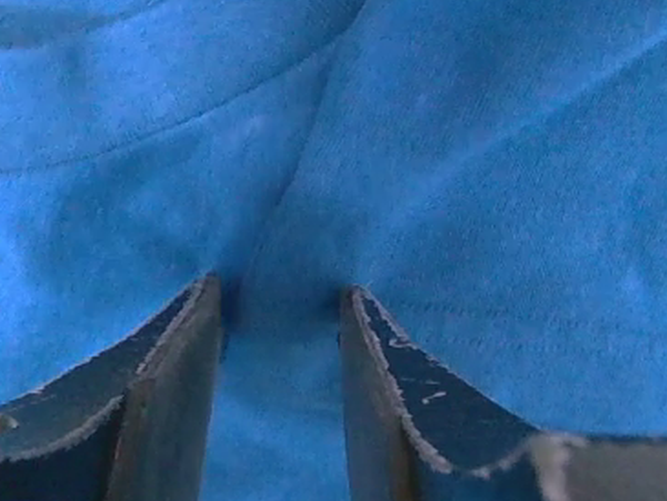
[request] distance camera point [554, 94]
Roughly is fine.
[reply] Approximately 13 cm.
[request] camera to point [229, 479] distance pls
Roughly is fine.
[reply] Approximately 17 cm.
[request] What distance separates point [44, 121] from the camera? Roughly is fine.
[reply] Approximately 13 cm.
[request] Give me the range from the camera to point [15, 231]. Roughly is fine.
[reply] Approximately 13 cm.
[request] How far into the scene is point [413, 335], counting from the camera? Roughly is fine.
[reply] Approximately 16 cm.
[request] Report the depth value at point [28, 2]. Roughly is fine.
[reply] Approximately 13 cm.
